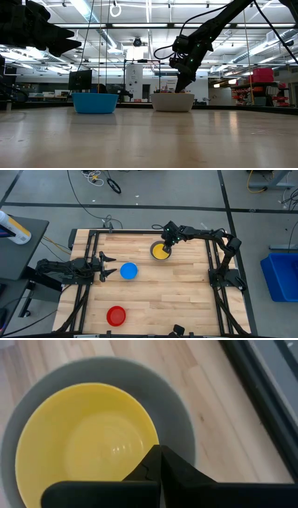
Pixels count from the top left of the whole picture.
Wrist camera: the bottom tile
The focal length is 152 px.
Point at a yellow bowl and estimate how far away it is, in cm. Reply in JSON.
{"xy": [88, 442], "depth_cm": 14.2}
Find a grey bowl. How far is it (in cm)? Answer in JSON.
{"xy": [181, 420], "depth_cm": 14.5}
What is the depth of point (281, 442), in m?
0.17
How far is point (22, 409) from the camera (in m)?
0.13
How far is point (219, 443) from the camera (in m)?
0.18
